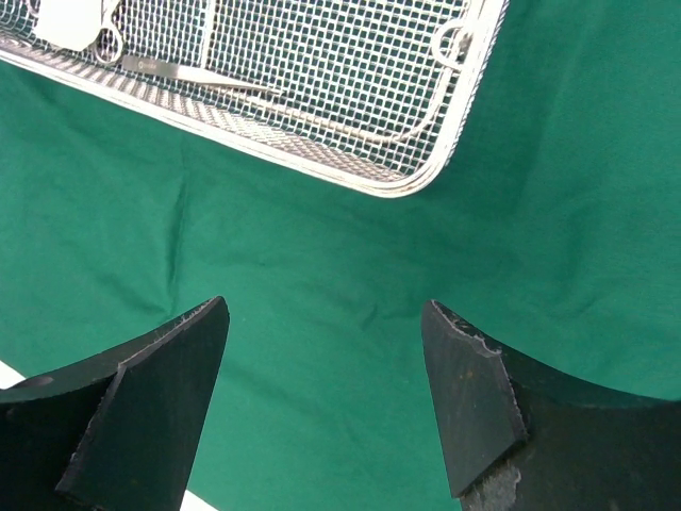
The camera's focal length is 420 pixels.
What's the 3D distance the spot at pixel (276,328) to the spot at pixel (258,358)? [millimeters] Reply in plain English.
About 32 mm, straight-line.
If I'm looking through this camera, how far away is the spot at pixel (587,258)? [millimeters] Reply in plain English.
The spot at pixel (587,258) sits about 217 mm away.
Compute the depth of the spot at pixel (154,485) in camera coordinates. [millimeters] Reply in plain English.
Looks like 92 mm.
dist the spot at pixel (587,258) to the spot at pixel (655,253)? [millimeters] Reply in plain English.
Around 30 mm.
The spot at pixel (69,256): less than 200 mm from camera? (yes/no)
no
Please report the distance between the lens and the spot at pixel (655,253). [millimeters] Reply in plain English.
Roughly 205 mm from the viewpoint.
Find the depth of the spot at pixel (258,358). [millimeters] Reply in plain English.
About 316 mm.
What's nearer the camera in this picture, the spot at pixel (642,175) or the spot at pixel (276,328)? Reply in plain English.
Going with the spot at pixel (642,175).
